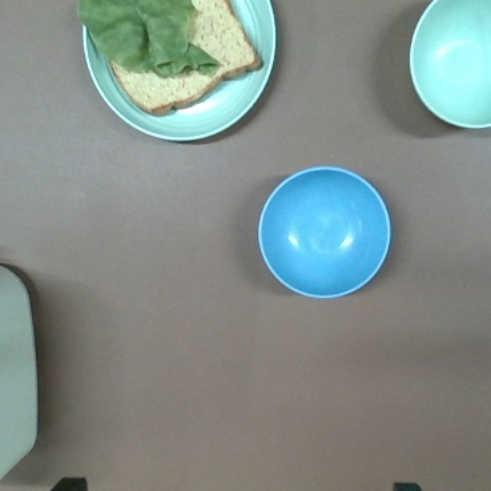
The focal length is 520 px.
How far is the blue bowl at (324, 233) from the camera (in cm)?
54.0
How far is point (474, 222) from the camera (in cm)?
57.6
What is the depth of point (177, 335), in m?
0.620
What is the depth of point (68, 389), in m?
0.640
